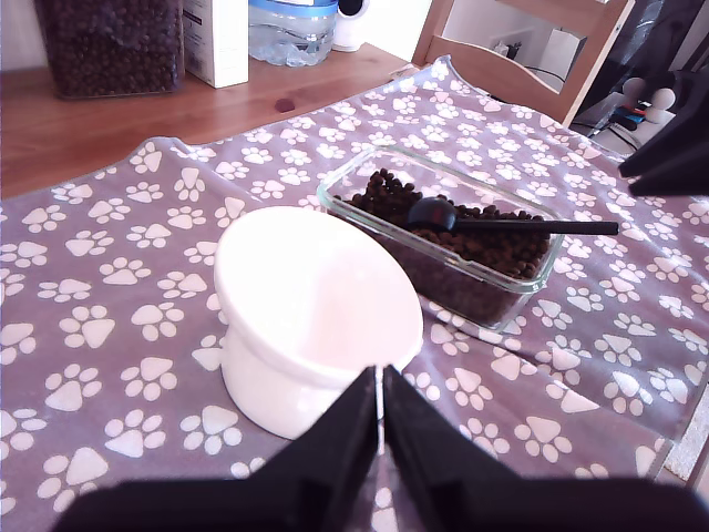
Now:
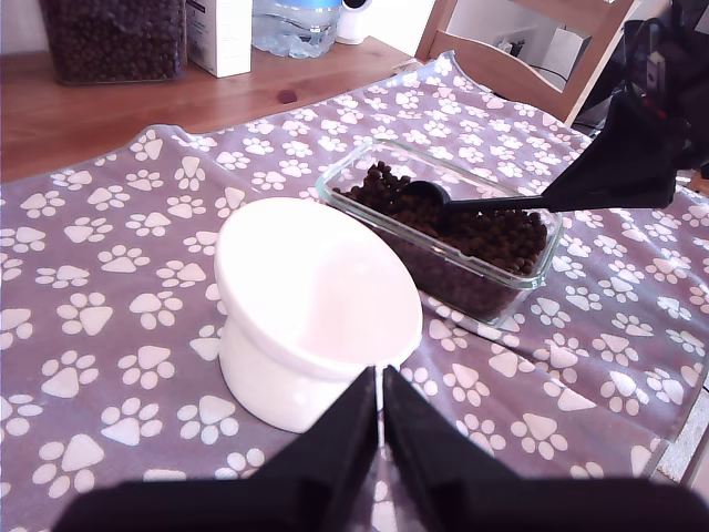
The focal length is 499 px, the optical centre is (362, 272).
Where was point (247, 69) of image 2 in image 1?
[245, 79]
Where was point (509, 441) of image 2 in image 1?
[512, 445]
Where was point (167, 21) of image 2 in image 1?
[164, 34]
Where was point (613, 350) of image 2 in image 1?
[615, 351]
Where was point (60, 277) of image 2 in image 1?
[62, 291]
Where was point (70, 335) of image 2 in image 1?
[73, 348]
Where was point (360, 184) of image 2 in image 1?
[362, 191]
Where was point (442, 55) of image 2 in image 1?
[438, 60]
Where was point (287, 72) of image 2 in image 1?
[284, 81]
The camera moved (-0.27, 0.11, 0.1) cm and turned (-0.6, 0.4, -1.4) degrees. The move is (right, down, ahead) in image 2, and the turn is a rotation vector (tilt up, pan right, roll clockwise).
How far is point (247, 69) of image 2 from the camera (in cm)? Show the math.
Match in image 1: (245, 79)
Lens distortion: small
Without the rotation = (245, 79) rotated by (0.6, -0.4, 1.4) degrees = (246, 70)
Disparity in x = 246 - 247 = -1 px, too small to triangulate
Estimated depth ~ 66.7 cm
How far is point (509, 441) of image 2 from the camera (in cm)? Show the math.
Match in image 1: (512, 445)
Lens distortion: small
Without the rotation = (512, 445) rotated by (0.6, -0.4, 1.4) degrees = (503, 442)
Disparity in x = 503 - 509 = -6 px, too small to triangulate
Estimated depth ~ 31.7 cm
